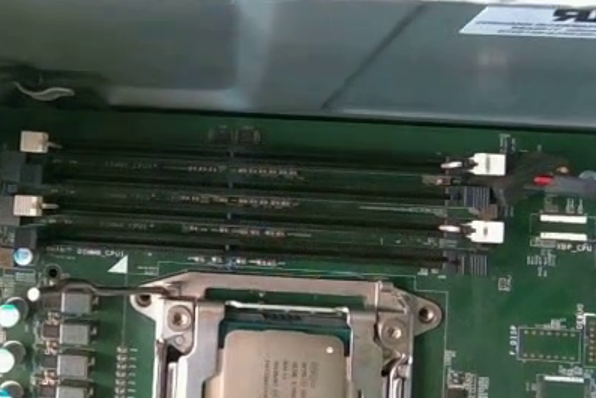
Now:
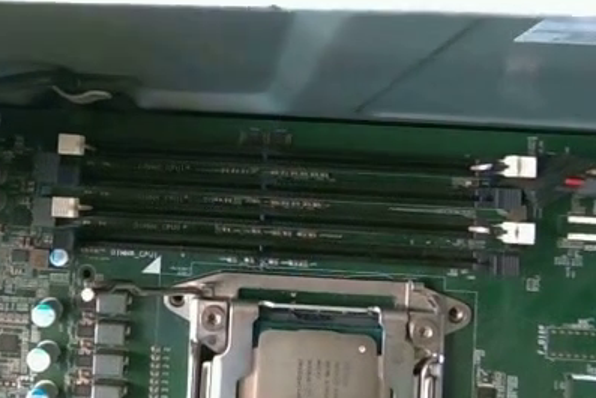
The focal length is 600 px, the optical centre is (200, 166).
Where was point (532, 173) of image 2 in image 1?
[500, 171]
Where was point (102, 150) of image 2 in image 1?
[69, 148]
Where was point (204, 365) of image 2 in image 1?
[170, 366]
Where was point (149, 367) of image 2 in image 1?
[115, 367]
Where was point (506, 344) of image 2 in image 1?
[477, 345]
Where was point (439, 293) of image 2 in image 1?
[409, 293]
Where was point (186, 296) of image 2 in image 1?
[153, 296]
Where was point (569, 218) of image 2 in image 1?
[541, 217]
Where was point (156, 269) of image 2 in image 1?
[123, 269]
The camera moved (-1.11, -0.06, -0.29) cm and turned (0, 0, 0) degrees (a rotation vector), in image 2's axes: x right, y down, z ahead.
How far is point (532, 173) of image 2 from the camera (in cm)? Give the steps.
In image 1: (500, 171)
Lens distortion: small
With the camera's turn undone = (500, 171) rotated by (0, 0, 0) degrees = (500, 171)
Parallax in x = 500 − 532 = -32 px
Pixels from centre = 500 − 200 = 300 px
Depth = (focal length × move right − pixels from centre × move ahead) ÷ parallax = (600 × (-1.11) − 300 × (-0.29)) ÷ (-32) = (-666 − (-87)) ÷ (-32) = -579 ÷ (-32) = 18.1 cm
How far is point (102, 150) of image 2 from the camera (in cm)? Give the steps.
In image 1: (69, 148)
Lens distortion: small
With the camera's turn undone = (69, 148) rotated by (0, 0, 0) degrees = (69, 148)
Parallax in x = 69 − 102 = -33 px
Pixels from centre = 69 − 200 = -131 px
Depth = (focal length × move right − pixels from centre × move ahead) ÷ parallax = (600 × (-1.11) − (-131) × (-0.29)) ÷ (-33) = (-666 − 37.99) ÷ (-33) = -703.99 ÷ (-33) = 21.3 cm
